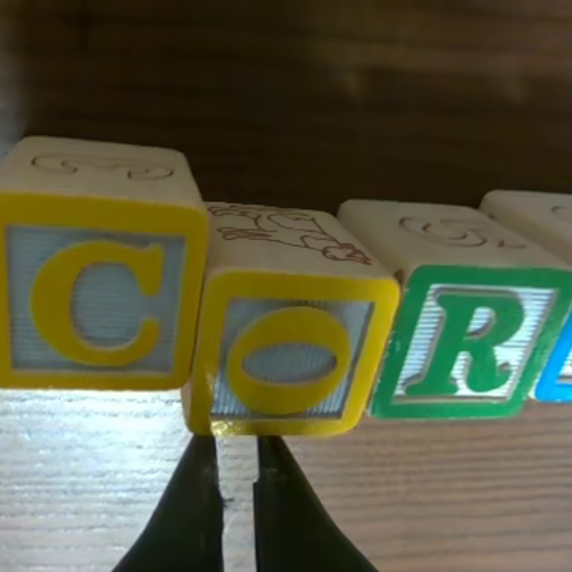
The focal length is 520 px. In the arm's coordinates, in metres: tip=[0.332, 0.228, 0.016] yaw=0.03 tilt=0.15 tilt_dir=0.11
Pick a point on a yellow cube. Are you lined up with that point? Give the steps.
Yellow cube: pixel (299, 294)
Where the gripper would land: (205, 392)
Error right in the picture ~ 0.008 m
Error up in the picture ~ 0.041 m
Picture right, in the arm's axes = (cos(yaw), sin(yaw)) = (cos(0.03), sin(0.03)) = (1.000, 0.030)
Picture up, in the arm's axes = (-sin(yaw), cos(yaw)) = (-0.030, 1.000)
Move = error right * picture right + error up * picture up = 0.008 * (1.000, 0.030) + 0.041 * (-0.030, 1.000) = (0.007, 0.041) m
Goal = tip + move = (0.332, 0.228) + (0.007, 0.041) = (0.339, 0.269) m
Distance to move = sqrt(0.007**2 + 0.041**2) = 0.042 m
Lined up (within 0.02 m)? 0.042 >= 0.02, so no
